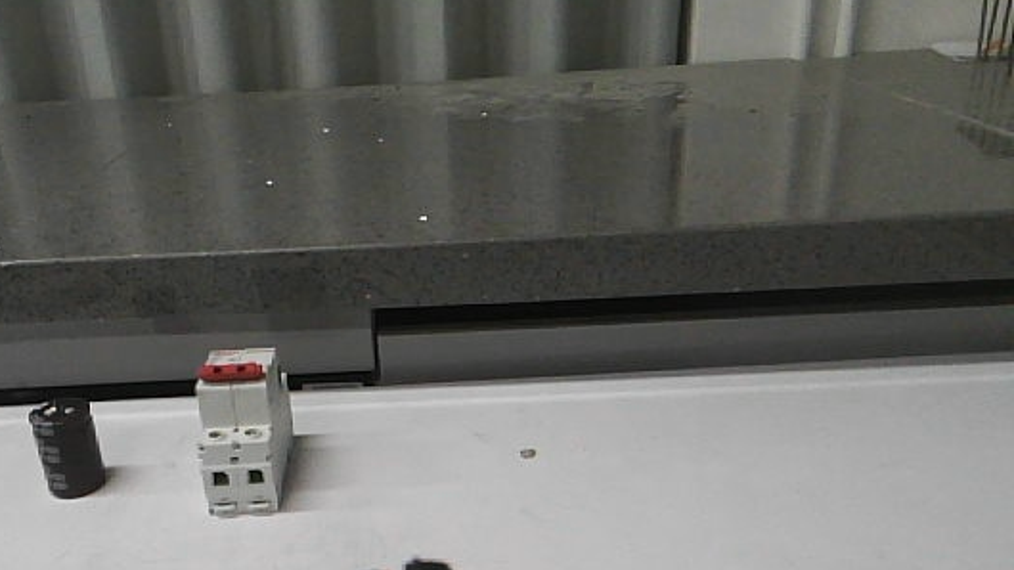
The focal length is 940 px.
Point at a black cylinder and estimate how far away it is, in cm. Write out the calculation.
Location: (64, 429)
Opposite edges: (55, 399), (80, 496)
Size in the image = sqrt((80 - 55)**2 + (496 - 399)**2) = 100 px
True size ~ 5.2 cm
Depth = focal length * true size / size in the image = 940 * 5.2 / 100 = 48.9 cm
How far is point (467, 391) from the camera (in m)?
0.581
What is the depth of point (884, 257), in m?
0.527
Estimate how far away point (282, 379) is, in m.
0.505
